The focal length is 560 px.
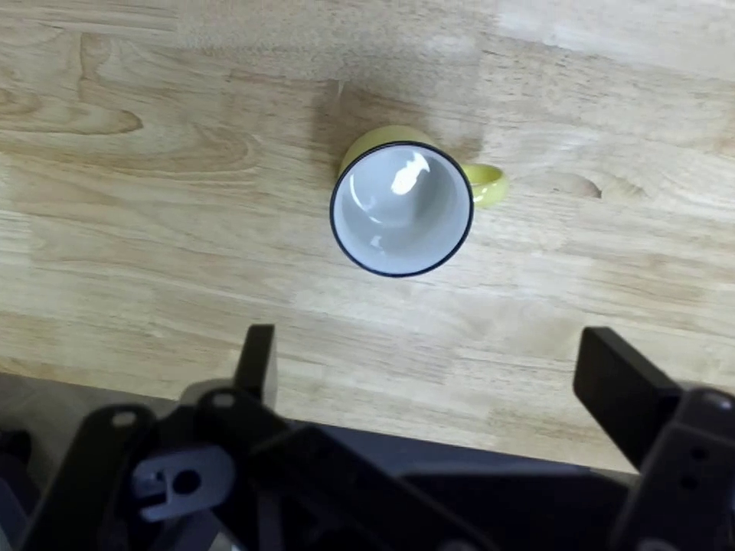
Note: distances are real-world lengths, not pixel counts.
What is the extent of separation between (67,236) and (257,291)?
0.170 meters

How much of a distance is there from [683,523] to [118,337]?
51.6 centimetres

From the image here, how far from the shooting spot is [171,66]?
1.352ft

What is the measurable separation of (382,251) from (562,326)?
20.2 cm

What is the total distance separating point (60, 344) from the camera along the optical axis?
0.514m

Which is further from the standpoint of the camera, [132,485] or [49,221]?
[49,221]

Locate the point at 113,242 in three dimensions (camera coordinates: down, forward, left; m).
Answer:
(-0.029, 0.472, 0.220)

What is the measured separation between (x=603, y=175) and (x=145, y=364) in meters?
0.438

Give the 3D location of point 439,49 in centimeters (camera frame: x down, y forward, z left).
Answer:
(-16.5, 41.6, -5.2)

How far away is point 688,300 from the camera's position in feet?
1.696

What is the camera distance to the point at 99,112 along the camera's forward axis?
1.392 ft

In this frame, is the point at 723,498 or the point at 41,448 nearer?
the point at 723,498

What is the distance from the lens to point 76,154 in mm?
438

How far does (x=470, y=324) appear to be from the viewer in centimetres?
51.9

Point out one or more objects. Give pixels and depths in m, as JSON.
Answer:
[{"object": "cup", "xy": [401, 229], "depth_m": 0.455}]

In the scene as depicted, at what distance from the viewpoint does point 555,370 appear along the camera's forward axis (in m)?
0.545

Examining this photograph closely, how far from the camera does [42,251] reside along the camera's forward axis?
473 millimetres

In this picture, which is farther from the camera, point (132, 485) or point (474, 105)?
point (474, 105)
